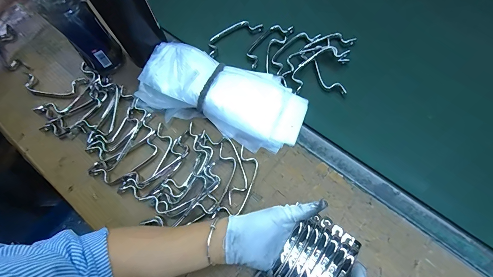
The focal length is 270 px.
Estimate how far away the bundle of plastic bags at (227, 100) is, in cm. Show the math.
Edge pixels: (142, 69), (301, 127)
Actual size ≈ 29.2 cm
Size in pixels = sqrt((301 - 142)^2 + (127 - 69)^2) = 169 px
Depth = focal length * actual size / size in pixels = 270 * 29.2 / 169 = 46.7 cm
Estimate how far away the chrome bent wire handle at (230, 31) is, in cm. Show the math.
Edge pixels: (208, 54), (262, 24)
Actual size ≈ 12.4 cm
Size in pixels = sqrt((262 - 208)^2 + (54 - 24)^2) = 62 px
Depth = focal length * actual size / size in pixels = 270 * 12.4 / 62 = 54.0 cm
